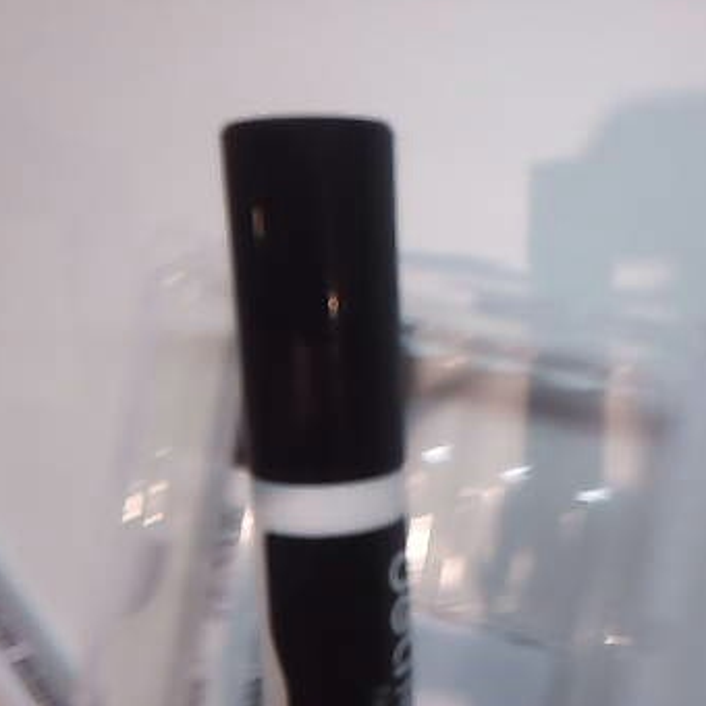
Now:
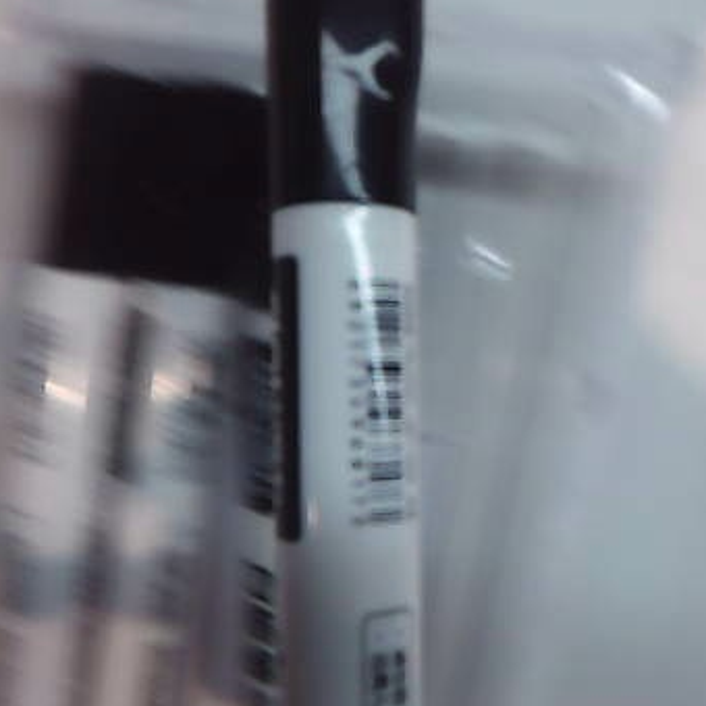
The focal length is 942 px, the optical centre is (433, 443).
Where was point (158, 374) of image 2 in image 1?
hidden
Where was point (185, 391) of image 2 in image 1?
hidden
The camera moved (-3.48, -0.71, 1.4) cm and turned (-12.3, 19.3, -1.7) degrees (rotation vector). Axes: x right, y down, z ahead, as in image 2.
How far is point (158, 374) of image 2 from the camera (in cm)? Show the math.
Match in image 1: hidden, so can't triangulate
Depth ≈ 14.6 cm
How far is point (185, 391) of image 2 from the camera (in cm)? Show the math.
Match in image 1: hidden, so can't triangulate
Depth ≈ 14.6 cm
